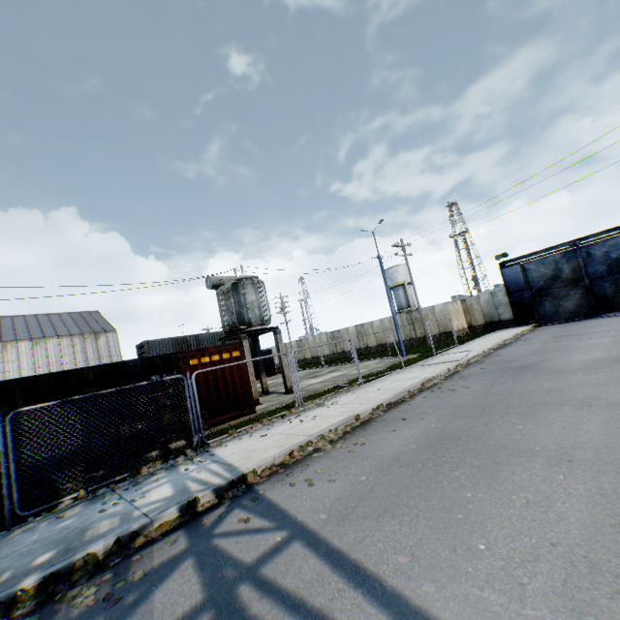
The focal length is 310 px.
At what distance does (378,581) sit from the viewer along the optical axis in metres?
3.00

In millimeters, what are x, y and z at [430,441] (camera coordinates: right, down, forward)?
(2424, 2638, 6230)

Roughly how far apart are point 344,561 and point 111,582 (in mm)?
2997

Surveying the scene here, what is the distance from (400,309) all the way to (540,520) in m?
50.8

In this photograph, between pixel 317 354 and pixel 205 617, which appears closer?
pixel 205 617

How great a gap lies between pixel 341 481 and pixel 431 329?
27.7 metres

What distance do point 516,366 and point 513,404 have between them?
17.0ft

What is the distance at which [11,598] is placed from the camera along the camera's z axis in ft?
12.6

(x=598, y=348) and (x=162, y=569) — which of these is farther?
(x=598, y=348)

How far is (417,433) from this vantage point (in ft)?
22.5

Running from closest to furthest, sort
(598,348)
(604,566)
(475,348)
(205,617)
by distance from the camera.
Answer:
(604,566) → (205,617) → (598,348) → (475,348)

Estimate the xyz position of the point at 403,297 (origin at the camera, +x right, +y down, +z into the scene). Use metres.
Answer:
(15.67, -2.03, 51.97)

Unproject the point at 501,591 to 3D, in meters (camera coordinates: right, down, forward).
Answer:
(1.61, 2.37, 2.62)

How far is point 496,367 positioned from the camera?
12.3m

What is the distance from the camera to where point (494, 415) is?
22.7ft

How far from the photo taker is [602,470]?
4004 mm

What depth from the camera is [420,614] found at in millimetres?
2564

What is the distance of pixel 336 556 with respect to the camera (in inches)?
137

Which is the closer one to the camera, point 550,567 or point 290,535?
point 550,567

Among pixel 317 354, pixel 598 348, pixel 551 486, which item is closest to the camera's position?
pixel 551 486

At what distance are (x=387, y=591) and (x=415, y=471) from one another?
2452mm

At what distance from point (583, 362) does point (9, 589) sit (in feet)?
46.2

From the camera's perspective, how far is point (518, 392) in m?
8.23
